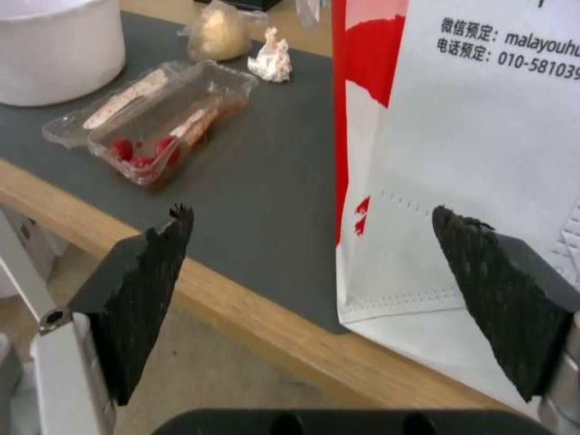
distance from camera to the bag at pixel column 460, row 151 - 14.1 centimeters
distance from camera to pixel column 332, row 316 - 23.4 centimeters
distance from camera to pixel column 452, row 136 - 14.0 centimeters
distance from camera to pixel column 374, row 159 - 16.6 centimeters
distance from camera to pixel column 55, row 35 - 37.2 centimeters
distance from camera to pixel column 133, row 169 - 29.2 centimeters
